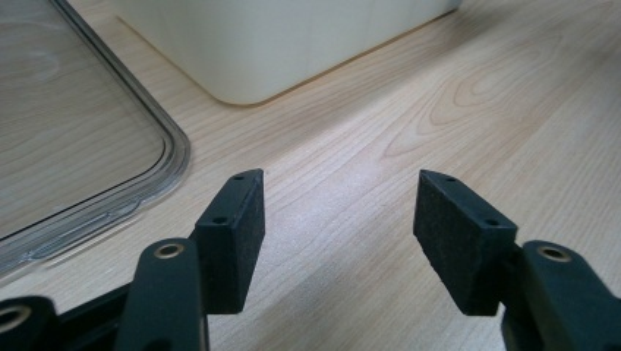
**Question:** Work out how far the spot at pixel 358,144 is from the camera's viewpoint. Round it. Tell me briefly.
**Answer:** About 18 centimeters.

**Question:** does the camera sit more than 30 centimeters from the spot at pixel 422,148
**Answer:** no

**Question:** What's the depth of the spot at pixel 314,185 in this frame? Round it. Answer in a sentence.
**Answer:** The depth is 16 centimeters.

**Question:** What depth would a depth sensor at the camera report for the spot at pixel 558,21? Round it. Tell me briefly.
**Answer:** Roughly 31 centimeters.

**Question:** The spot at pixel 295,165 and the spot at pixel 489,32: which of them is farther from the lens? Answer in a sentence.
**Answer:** The spot at pixel 489,32 is deeper.

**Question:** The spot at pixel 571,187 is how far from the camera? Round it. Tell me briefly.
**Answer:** Roughly 17 centimeters.

